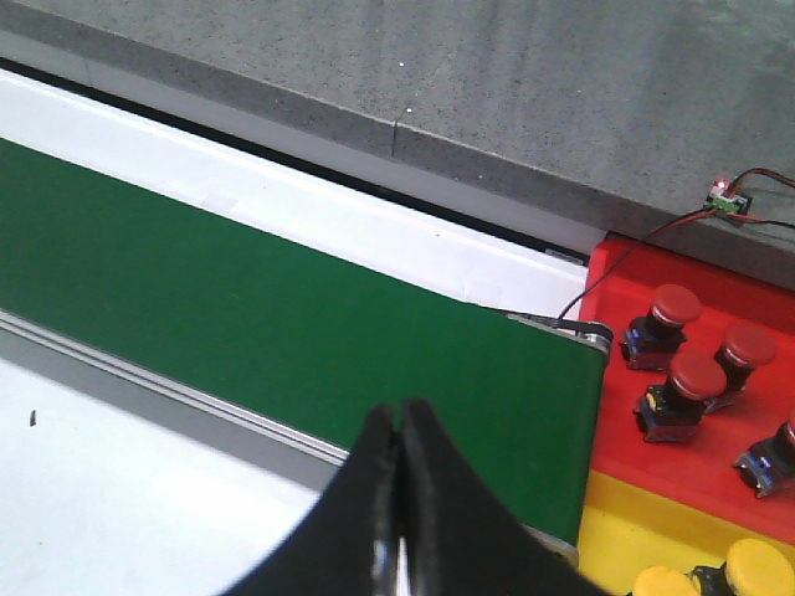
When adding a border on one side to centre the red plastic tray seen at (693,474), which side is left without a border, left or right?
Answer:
left
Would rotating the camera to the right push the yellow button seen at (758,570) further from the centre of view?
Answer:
no
